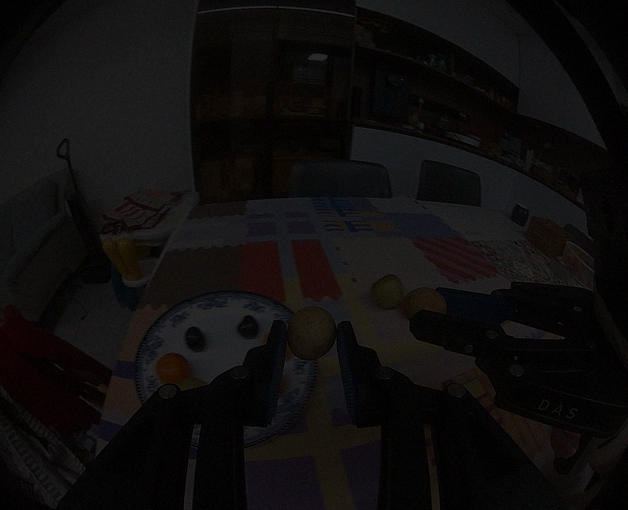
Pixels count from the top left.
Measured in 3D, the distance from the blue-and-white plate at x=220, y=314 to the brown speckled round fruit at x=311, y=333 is 231 mm.
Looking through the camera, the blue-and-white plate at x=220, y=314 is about 310 mm away.
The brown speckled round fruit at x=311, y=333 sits 118 mm from the camera.
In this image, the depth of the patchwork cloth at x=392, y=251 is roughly 487 mm.
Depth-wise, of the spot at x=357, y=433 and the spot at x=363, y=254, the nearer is the spot at x=357, y=433.
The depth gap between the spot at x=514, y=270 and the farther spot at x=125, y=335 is 571 mm.
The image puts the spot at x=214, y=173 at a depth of 1232 mm.
